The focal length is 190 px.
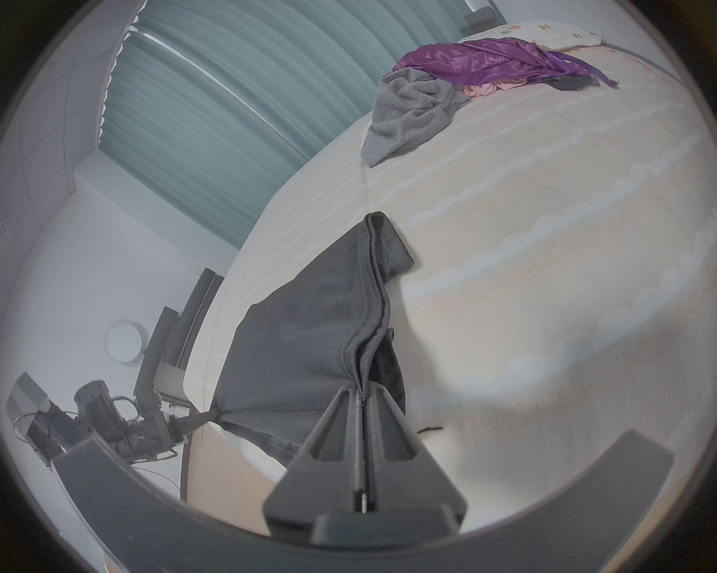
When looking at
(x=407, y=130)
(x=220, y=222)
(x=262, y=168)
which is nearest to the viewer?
(x=407, y=130)

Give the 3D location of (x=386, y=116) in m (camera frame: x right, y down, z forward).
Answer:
(0.049, -0.293, 0.264)

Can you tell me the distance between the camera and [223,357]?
37.1cm

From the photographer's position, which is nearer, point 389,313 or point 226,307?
point 389,313

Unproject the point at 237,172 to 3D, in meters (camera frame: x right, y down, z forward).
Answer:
(-1.159, -1.095, 1.499)

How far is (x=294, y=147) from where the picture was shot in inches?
52.69

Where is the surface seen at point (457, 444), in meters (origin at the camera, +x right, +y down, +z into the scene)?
(0.053, 0.084, 0.079)

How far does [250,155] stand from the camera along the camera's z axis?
137.0 centimetres

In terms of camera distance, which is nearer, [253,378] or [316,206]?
[253,378]

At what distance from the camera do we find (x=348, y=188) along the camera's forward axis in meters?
0.34

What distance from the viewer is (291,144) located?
4.310ft

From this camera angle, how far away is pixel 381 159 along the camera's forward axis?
0.997 ft

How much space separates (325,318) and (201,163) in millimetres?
2292

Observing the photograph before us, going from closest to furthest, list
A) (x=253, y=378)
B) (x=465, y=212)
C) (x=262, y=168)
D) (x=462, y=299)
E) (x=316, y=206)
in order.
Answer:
1. (x=462, y=299)
2. (x=465, y=212)
3. (x=253, y=378)
4. (x=316, y=206)
5. (x=262, y=168)

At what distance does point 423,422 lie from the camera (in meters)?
0.10

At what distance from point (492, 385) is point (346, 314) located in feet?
0.38

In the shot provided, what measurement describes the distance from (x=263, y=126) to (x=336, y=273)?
1.76 m

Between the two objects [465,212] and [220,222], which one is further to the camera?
[220,222]

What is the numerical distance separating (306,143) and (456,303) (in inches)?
68.33

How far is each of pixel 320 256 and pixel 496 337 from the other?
0.20 metres

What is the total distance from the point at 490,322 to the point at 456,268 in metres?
0.05

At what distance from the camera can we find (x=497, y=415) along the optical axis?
74 millimetres

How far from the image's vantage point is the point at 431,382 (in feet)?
0.35
